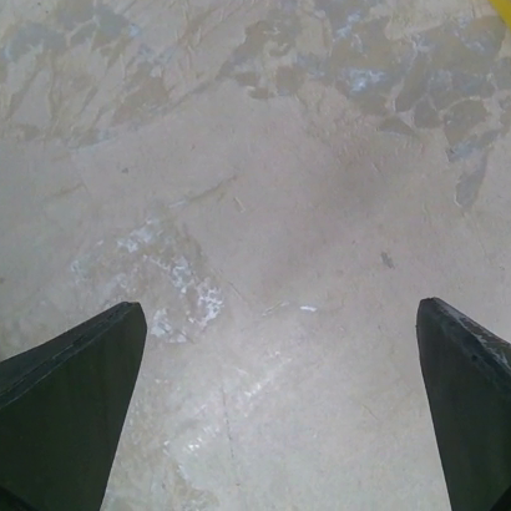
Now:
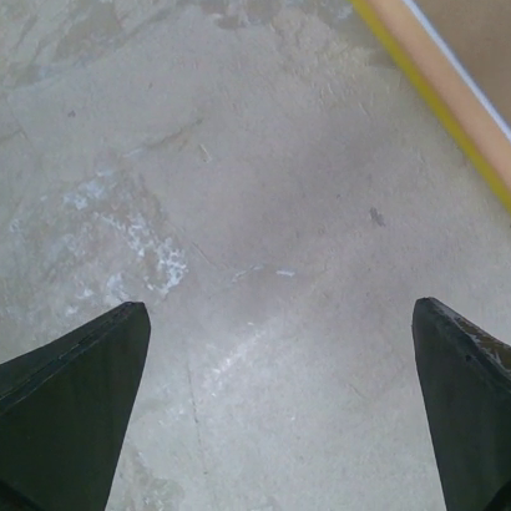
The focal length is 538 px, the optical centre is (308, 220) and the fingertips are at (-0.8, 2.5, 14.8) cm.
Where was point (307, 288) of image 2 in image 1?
[327, 322]
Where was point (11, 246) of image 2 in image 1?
[72, 283]
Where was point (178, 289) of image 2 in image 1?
[215, 322]
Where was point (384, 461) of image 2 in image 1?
[394, 475]
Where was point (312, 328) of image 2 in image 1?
[331, 356]
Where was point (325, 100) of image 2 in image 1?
[342, 159]
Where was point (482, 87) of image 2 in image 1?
[477, 149]
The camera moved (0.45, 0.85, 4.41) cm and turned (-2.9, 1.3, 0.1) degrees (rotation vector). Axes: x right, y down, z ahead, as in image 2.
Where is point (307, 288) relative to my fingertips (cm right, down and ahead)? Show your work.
Match in image 1: (327, 322)
Lens distortion: small
With the camera's turn undone = (327, 322) rotated by (2.9, -1.3, -0.1) degrees = (315, 294)
Disparity in x = 315 - 307 = 8 px, too small to triangulate
Depth ~ 26.9 cm
Right of the camera = (x - centre x) * depth / focal length = (307 - 308) * 26.9 / 538 = 0.0 cm
Down from the camera = (y - centre y) * depth / focal length = (288 - 220) * 26.9 / 538 = 3.4 cm
Offset = (right, down, depth) - fingertips = (0.0, 3.4, 26.9) - (-0.8, 2.5, 14.8) = (0.8, 0.9, 12.1) cm
Between the fingers? no
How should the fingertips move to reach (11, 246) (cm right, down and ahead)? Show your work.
Match in image 1: (72, 283)
Lens distortion: small
With the camera's turn undone = (72, 283) rotated by (2.9, -1.3, -0.1) degrees = (59, 256)
Disparity in x = 59 - 11 = 48 px
Pixels from centre = 59 - 308 = -249 px
Depth = (focal length * move right - pixels from centre * move ahead) / disparity = (538 * 0.45 - (-249) * 4.41) / 48 = (242.1 - (-1098.09)) / 48 = 1340.19 / 48 = 27.9 cm
Right of the camera = (x - centre x) * depth / focal length = (11 - 308) * 27.9 / 538 = -15.4 cm
Down from the camera = (y - centre y) * depth / focal length = (246 - 220) * 27.9 / 538 = 1.3 cm
Offset = (right, down, depth) - fingertips = (-15.4, 1.3, 27.9) - (-0.8, 2.5, 14.8) = (-14.6, -1.2, 13.1) cm
Between the fingers? no
